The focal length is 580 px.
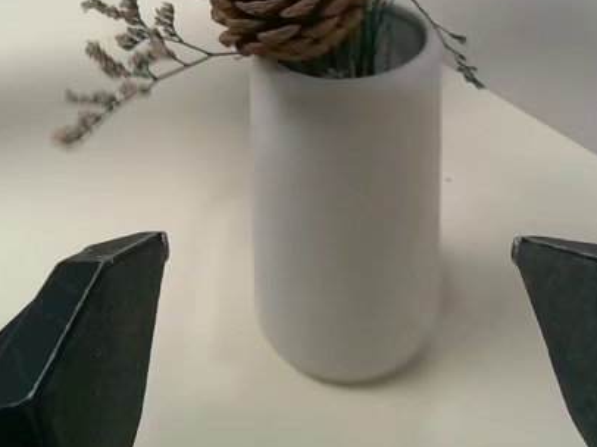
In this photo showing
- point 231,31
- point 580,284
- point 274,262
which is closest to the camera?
point 580,284

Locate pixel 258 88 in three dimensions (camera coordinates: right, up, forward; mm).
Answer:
(-13, 42, 180)

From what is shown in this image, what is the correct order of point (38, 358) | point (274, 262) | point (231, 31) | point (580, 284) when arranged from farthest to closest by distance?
point (274, 262), point (231, 31), point (580, 284), point (38, 358)

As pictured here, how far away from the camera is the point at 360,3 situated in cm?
15.0

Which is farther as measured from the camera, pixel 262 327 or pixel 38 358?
pixel 262 327

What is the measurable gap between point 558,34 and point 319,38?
13.21 inches

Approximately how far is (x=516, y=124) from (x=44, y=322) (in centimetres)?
33.5

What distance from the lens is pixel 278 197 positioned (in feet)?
0.655

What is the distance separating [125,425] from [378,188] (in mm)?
124

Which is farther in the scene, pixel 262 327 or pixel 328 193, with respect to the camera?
pixel 262 327

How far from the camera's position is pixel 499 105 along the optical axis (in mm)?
365

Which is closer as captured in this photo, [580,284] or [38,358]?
[38,358]

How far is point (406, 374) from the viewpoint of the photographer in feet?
0.788

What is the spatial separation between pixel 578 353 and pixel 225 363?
0.186 metres

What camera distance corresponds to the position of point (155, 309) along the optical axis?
3.85 inches

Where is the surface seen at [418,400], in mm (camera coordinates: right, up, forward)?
(47, -69, 232)

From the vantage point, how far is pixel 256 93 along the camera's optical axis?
0.183 m

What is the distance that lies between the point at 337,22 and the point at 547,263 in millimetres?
86

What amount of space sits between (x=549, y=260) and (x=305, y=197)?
10.5cm

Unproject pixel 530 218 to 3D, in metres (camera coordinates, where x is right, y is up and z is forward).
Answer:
(0.117, 0.003, 0.293)

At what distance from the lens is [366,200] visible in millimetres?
188

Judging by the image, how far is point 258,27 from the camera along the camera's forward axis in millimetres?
149

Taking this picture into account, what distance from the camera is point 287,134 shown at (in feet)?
0.588
